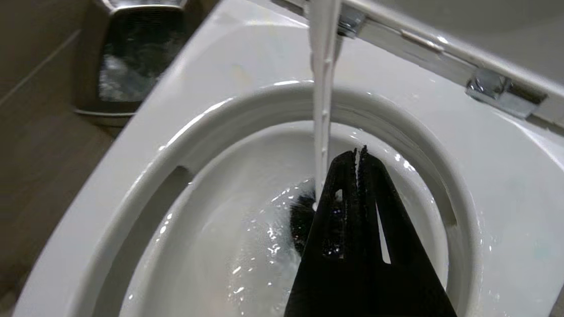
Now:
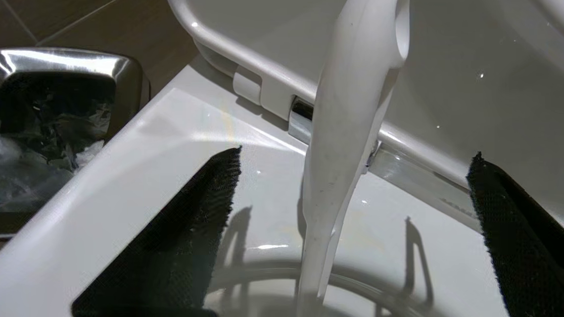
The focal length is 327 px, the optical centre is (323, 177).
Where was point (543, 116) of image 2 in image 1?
out of view
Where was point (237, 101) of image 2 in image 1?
[271, 0]
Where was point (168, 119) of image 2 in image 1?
[230, 14]
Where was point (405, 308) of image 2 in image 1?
[382, 124]
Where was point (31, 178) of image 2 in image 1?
[137, 86]
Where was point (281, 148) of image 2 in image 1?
[299, 26]
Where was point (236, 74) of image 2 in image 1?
out of view
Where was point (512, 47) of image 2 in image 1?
out of view
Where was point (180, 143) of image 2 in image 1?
[239, 28]
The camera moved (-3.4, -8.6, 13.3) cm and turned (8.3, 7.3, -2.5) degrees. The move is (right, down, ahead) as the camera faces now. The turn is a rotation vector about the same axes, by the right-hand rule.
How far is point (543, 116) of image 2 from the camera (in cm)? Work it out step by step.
In image 1: out of view, so can't triangulate
Depth by eye ≈ 12.7 cm
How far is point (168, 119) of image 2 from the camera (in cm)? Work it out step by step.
In image 1: (230, 14)
Lens distortion: small
Corrected for the turn = (230, 14) rotated by (-8.3, -7.3, 2.5) degrees = (196, 59)
Parallax in y = 59 − 119 = -60 px
Pixels from centre = 59 − 177 = -118 px
Depth = (focal length × move down − pixels from centre × move ahead) / parallax = (327 × (-8.6) − (-118) × 13.3) / (-60) = (-2812.2 − (-1569.4)) / (-60) = -1242.8 / (-60) = 20.7 cm
